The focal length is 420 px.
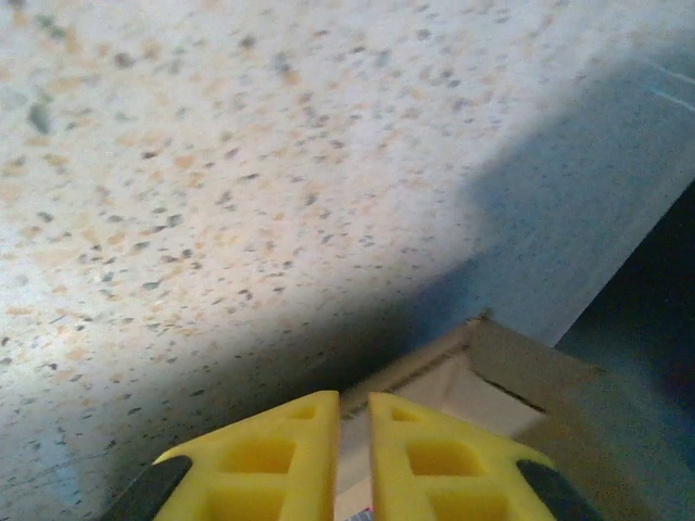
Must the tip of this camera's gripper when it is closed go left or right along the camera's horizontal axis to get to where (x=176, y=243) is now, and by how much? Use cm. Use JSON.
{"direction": "left", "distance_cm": 3.6}

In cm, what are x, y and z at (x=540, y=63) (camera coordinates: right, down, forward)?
(5.5, -5.6, 11.9)

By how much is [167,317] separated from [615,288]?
0.544m

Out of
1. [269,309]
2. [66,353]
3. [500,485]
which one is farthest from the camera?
[269,309]

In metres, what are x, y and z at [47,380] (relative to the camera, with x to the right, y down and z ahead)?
(-0.065, 0.026, 0.091)

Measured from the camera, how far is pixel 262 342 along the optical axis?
5.22 inches

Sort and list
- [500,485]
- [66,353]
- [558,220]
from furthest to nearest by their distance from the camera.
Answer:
[558,220] > [66,353] > [500,485]

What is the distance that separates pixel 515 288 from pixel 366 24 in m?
0.226

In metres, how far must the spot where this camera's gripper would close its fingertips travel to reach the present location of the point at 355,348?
0.088

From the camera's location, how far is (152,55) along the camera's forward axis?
61 millimetres

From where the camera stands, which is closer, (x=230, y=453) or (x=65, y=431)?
(x=230, y=453)

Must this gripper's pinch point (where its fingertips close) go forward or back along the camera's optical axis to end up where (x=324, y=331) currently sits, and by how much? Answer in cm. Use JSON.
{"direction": "forward", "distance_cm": 6.0}

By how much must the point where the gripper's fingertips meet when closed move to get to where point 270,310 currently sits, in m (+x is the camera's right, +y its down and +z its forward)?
(-0.024, -0.019, 0.031)

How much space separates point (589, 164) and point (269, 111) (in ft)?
0.576

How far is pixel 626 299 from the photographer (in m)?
0.498

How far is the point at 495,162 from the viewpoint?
142 millimetres

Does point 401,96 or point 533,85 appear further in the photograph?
point 533,85

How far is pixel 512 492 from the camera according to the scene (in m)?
0.056

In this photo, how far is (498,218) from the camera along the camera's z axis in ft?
0.584

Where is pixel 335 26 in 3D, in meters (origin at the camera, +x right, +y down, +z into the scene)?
(-0.002, -0.041, 0.075)

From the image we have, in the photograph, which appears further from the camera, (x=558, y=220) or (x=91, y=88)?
(x=558, y=220)

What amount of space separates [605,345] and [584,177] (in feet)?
1.462

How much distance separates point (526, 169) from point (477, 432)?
12.0 centimetres

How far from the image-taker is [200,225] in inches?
3.43

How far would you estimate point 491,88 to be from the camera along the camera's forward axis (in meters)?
0.114

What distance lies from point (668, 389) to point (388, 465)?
0.603 m

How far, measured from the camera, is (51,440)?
4.12 inches
